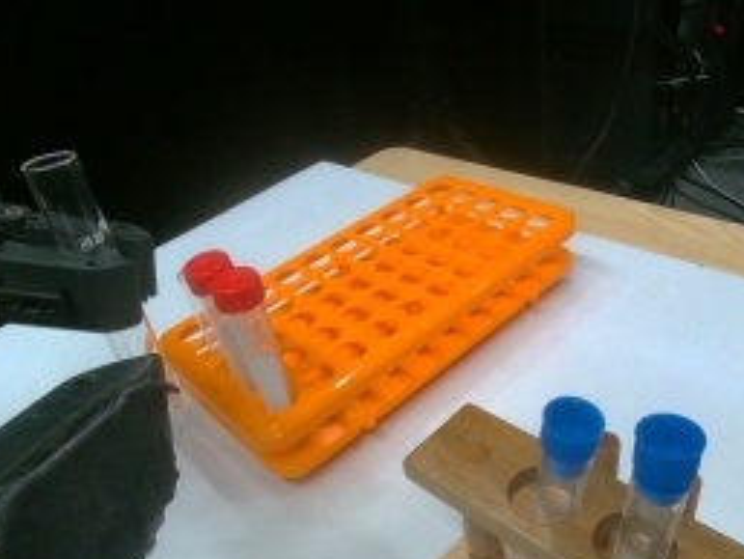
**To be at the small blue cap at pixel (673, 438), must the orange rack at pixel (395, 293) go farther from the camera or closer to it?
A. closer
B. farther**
A

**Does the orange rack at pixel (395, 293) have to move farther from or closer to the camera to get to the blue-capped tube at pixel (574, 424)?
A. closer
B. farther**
A

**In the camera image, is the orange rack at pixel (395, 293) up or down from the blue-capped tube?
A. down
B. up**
B

